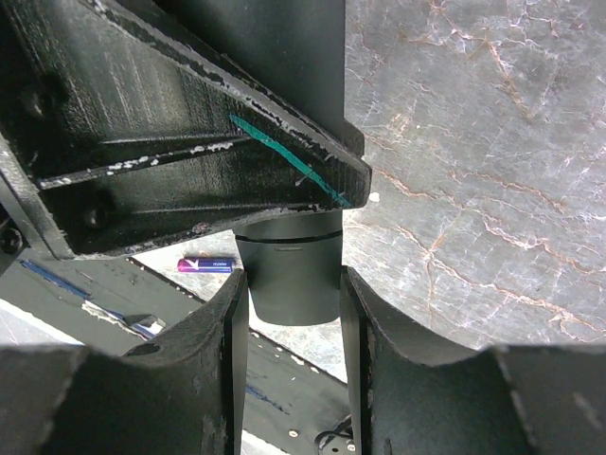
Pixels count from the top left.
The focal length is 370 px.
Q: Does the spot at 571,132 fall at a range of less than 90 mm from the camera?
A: No
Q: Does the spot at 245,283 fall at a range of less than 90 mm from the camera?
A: No
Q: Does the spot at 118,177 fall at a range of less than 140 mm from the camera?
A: Yes
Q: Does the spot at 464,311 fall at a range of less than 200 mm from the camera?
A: No
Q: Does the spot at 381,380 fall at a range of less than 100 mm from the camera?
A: Yes
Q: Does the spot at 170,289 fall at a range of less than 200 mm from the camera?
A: No
